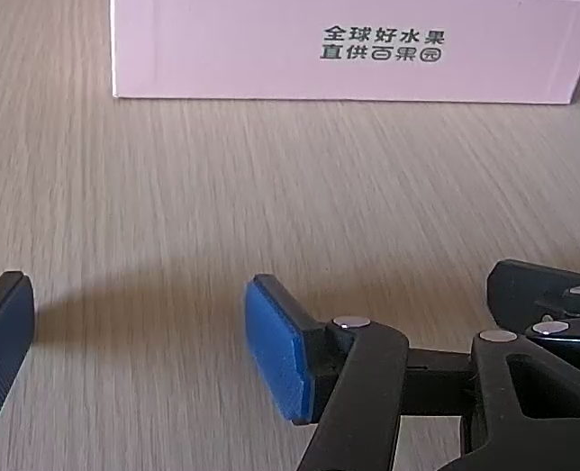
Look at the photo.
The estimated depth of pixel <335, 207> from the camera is 20.7 cm.
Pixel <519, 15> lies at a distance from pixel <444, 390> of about 18.4 cm.
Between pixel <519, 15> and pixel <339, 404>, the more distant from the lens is pixel <519, 15>.
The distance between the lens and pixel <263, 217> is 19.9 cm.
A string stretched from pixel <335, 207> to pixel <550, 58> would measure 12.1 cm.
